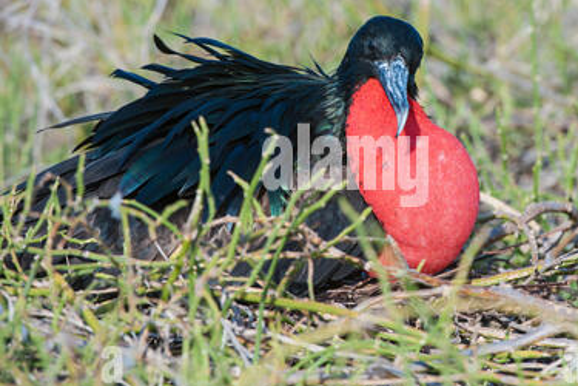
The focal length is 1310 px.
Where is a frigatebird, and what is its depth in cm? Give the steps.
Location: (281, 105)
Edge pixels: (53, 127), (466, 152)
Size in pixels = sqrt((466 - 53)**2 + (152 - 127)**2) = 414 px
True size ~ 44.0 cm
Depth = focal length * true size / size in pixels = 1310 * 44.0 / 414 = 139.2 cm
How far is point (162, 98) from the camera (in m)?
1.484
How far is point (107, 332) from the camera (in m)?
1.200
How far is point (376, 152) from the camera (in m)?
1.354
